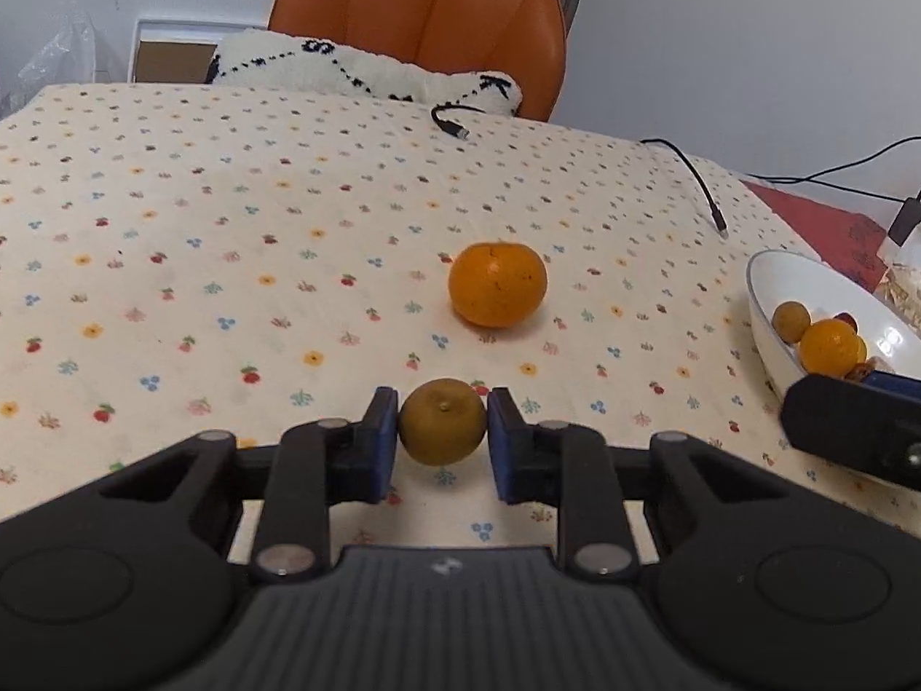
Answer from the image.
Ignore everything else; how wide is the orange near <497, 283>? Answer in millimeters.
about 43 mm

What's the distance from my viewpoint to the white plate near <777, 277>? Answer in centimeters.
about 31.2 cm

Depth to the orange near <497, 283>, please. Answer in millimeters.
about 223 mm

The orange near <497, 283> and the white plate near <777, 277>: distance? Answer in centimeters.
about 21.8 cm

